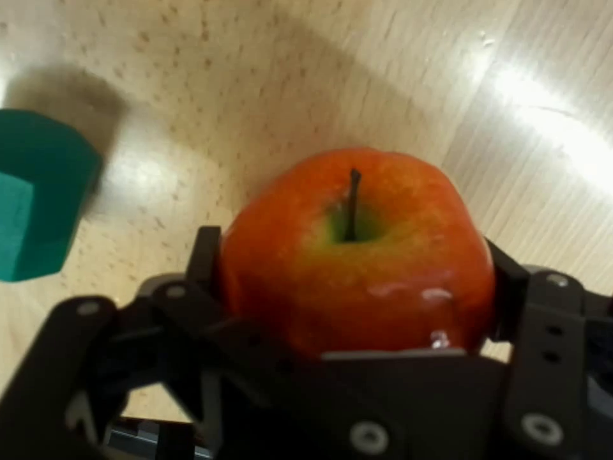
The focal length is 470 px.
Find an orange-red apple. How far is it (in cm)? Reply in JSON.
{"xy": [359, 275], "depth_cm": 11.3}
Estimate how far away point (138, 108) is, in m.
0.17
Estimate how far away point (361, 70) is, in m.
0.16
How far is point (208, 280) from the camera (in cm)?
12.3
